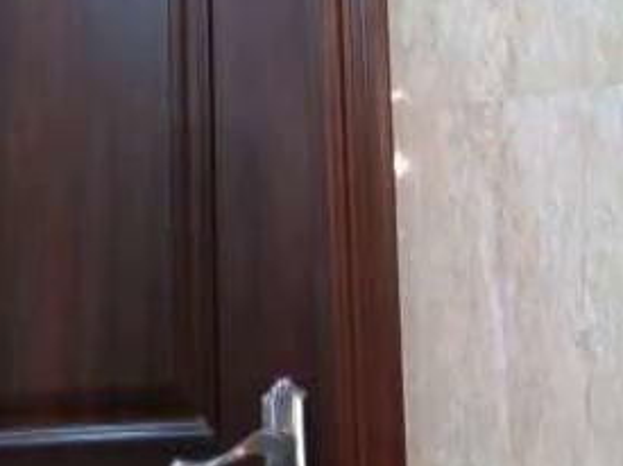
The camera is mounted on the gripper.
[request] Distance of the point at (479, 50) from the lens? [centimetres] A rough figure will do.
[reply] 63 centimetres
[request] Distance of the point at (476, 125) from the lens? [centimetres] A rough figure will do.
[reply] 62 centimetres
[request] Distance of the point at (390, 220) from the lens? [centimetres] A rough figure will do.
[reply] 60 centimetres
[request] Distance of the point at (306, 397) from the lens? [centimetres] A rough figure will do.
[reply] 70 centimetres
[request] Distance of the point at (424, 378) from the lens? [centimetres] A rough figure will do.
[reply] 60 centimetres
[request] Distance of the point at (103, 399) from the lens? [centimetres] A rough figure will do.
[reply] 73 centimetres
